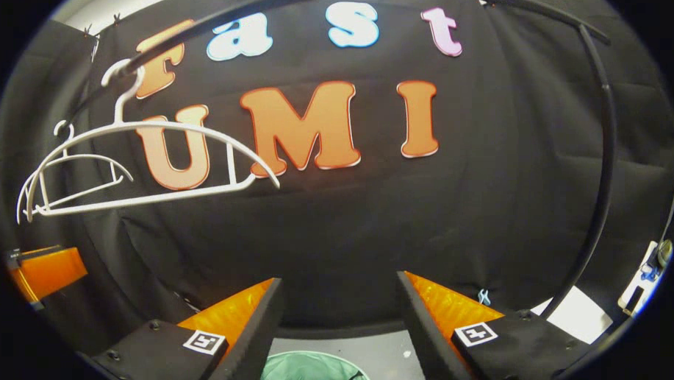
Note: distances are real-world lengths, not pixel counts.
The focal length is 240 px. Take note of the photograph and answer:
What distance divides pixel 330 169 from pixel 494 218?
2.850 feet

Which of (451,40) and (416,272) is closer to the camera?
(451,40)

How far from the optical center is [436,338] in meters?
0.072

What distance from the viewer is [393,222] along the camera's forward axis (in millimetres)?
896

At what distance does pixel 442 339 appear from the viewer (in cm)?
6.9

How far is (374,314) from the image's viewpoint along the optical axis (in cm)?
113.7

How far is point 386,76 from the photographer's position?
2.426 feet

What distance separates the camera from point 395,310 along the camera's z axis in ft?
3.649

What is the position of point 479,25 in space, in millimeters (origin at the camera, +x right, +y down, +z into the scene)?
(719, -906, 722)

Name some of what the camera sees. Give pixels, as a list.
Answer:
- pale floor (390, 357)
- round pale green laundry hamper (287, 369)

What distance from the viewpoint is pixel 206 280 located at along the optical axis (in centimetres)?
88.3

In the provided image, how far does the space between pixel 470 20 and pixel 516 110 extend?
55.4 cm

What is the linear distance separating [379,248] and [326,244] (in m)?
0.221

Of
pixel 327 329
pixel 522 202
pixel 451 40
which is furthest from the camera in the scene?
pixel 327 329

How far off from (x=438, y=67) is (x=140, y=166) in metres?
1.238

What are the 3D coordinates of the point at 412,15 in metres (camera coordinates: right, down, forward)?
(0.322, -0.810, 0.683)

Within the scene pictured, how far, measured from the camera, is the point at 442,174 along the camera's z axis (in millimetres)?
875

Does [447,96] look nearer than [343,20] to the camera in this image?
No
